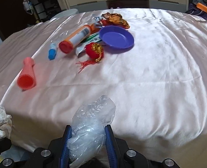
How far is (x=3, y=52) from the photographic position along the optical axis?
441 mm

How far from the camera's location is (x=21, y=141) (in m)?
0.33

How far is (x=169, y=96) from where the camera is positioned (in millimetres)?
169

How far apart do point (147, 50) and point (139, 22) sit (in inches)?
6.37

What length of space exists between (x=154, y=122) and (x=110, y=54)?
15.9cm

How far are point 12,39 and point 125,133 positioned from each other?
711mm

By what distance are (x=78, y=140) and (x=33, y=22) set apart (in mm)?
2541

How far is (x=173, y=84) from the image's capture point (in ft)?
0.60

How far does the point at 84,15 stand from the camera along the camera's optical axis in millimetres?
497

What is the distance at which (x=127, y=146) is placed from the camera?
3.30 inches

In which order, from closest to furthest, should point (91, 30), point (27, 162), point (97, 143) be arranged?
point (27, 162) < point (97, 143) < point (91, 30)

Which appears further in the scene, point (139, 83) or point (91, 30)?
point (91, 30)

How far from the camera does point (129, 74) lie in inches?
8.30

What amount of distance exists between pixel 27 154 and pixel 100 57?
1.704 ft

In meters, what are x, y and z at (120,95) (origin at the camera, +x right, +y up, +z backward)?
(0.024, -0.016, -0.184)

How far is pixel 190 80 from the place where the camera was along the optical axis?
7.17 inches

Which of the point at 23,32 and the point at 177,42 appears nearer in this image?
the point at 177,42

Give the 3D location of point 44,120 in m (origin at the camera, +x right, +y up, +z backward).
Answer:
(-0.090, -0.055, -0.178)

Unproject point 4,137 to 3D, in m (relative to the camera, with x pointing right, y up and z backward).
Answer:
(-0.125, -0.066, -0.118)

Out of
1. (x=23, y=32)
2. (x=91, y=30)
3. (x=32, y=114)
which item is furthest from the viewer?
(x=23, y=32)

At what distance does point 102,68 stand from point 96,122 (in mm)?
136

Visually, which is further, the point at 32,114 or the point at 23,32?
the point at 23,32

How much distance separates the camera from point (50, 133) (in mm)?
198
